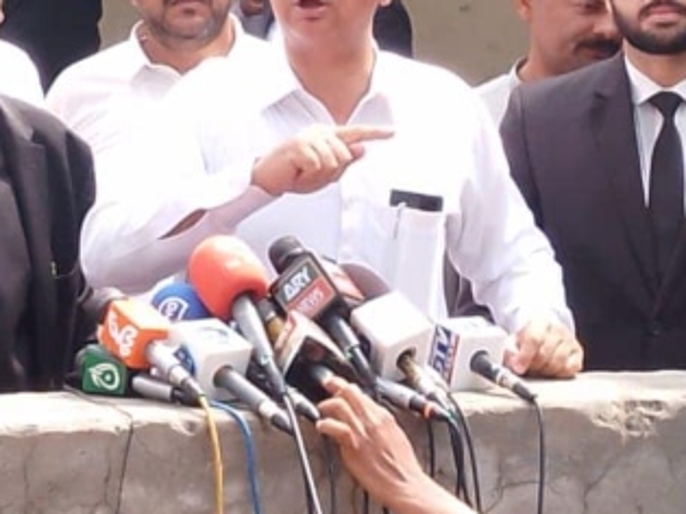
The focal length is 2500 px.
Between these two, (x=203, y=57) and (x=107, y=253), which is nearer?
(x=107, y=253)

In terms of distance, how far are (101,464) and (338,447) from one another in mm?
371

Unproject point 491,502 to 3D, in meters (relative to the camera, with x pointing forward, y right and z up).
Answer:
(4.15, 0.24, -0.40)

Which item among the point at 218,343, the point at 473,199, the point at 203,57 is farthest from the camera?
the point at 203,57

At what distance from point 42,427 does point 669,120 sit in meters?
1.80

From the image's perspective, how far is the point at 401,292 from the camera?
4.43 m

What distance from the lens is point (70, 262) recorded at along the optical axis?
4.38m

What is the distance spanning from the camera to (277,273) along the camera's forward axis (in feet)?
13.4

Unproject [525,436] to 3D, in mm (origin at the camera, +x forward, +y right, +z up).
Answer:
(4160, 303, -297)

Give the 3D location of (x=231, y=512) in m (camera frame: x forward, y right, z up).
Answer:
(3.95, -0.18, -0.40)

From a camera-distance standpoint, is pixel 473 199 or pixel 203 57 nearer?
pixel 473 199

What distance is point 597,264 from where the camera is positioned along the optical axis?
16.4ft

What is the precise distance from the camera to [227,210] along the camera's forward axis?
4175 mm

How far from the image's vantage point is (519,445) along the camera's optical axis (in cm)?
416

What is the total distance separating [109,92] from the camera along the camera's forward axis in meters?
5.77

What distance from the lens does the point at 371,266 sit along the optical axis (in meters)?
4.43

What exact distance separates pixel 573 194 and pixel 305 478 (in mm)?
1378

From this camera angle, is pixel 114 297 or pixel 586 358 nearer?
pixel 114 297

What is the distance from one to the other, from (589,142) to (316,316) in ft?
4.26

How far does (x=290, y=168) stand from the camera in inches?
156

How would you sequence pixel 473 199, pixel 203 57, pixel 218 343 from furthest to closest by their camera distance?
1. pixel 203 57
2. pixel 473 199
3. pixel 218 343

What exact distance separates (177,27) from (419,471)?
2.19 meters

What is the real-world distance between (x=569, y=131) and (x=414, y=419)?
1259 millimetres
